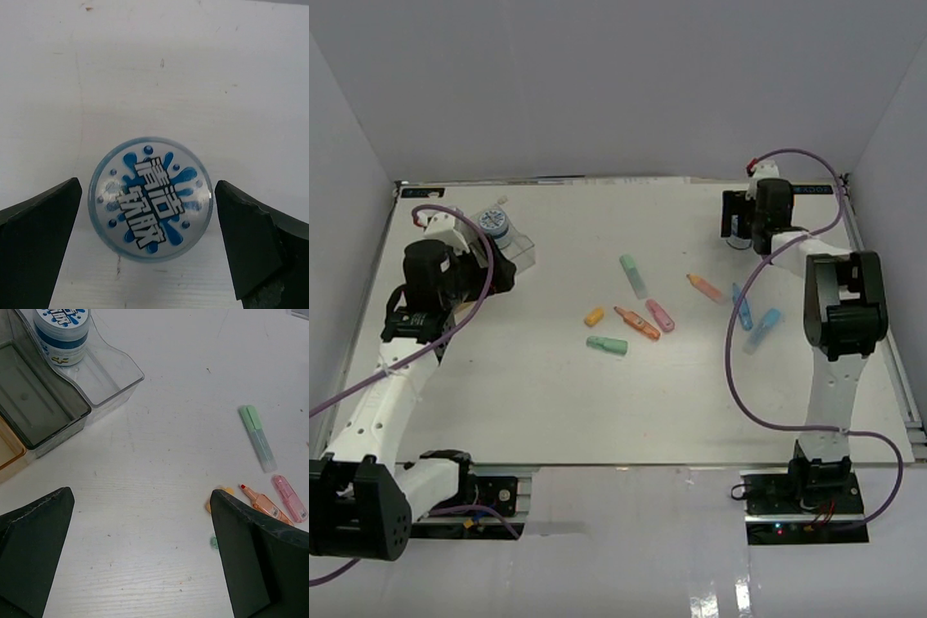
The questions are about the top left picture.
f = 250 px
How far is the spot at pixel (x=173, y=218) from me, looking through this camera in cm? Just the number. 12.7
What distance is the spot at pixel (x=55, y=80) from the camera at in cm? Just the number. 21.0
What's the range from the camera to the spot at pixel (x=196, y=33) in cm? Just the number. 21.9
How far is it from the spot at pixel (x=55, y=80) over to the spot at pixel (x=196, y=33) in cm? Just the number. 12.6
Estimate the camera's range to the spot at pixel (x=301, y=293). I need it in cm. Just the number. 6.5
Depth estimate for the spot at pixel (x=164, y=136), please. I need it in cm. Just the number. 20.4
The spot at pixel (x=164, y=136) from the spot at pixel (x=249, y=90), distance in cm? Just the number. 8.2
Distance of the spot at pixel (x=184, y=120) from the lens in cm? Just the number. 20.6
